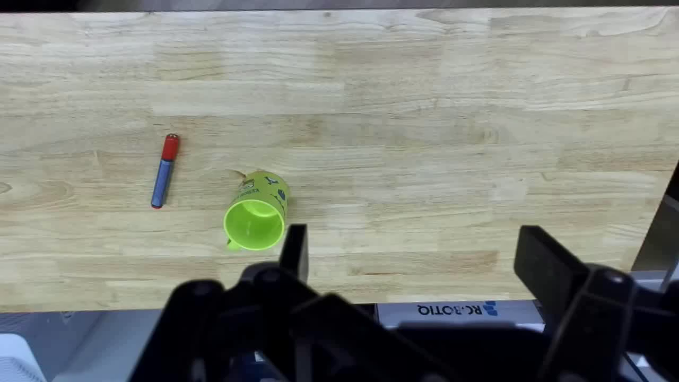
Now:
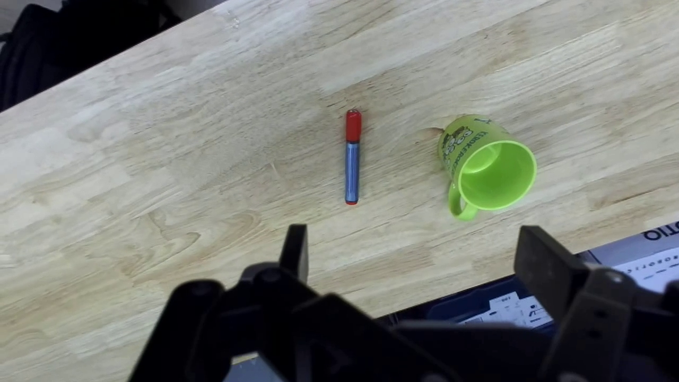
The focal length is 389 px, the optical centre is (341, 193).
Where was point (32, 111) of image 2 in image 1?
out of view
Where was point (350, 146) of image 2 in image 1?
[163, 162]
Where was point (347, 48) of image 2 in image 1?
[179, 87]
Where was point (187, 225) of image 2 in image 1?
[1, 176]
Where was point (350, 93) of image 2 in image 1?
[175, 121]
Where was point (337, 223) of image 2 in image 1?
[142, 219]
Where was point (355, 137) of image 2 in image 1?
[169, 157]
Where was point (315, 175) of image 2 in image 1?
[131, 174]
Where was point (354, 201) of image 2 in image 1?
[158, 206]
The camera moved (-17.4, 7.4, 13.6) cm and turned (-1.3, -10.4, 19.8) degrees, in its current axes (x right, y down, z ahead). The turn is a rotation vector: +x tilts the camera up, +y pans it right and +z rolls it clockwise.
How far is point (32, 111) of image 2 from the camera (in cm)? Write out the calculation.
In image 1: out of view, so can't triangulate
Depth by eye ~ 47.6 cm
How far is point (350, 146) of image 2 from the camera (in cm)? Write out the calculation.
In image 1: (163, 162)
Lens distortion: small
With the camera's turn undone = (163, 162) rotated by (1.3, 10.4, -19.8) degrees = (240, 202)
Shift in x = 240 - 350 = -110 px
Pixels from centre = 240 - 341 = -101 px
Depth = (focal length * move right - pixels from centre * move ahead) / shift = (389 * (-17.4) - (-101) * 13.6) / (-110) = (-6768.6 - (-1373.6)) / (-110) = -5395 / (-110) = 49.0 cm
